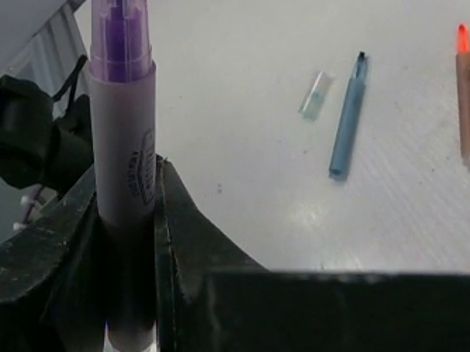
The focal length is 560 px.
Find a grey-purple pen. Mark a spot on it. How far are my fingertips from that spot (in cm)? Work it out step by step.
Where the fingertips would meet: pixel (133, 171), depth ≈ 14.9 cm
Grey-purple pen: pixel (121, 66), depth ≈ 8.9 cm
Ahead = object depth - fingertip depth = 8.9 - 14.9 = -6.0 cm
Right of the fingertips ≈ 0.0 cm
Down from the fingertips ≈ -2.4 cm
Distance = sqrt(ahead^2 + right^2 + down^2) = sqrt((-6.0)^2 + 0.0^2 + (-2.4)^2) = 6.5 cm
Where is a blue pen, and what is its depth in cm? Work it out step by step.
Position in the image: (341, 161)
Opposite edges: (336, 180), (362, 53)
Size in pixels = sqrt((362 - 336)^2 + (180 - 53)^2) = 130 px
Physical size ≈ 10.5 cm
Distance = focal length * physical size / size in pixels = 560 * 10.5 / 130 = 45.2 cm
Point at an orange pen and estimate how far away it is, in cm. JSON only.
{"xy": [466, 62], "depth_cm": 38.4}
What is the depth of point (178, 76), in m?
0.585
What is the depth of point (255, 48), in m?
0.528
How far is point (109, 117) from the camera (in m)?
0.095
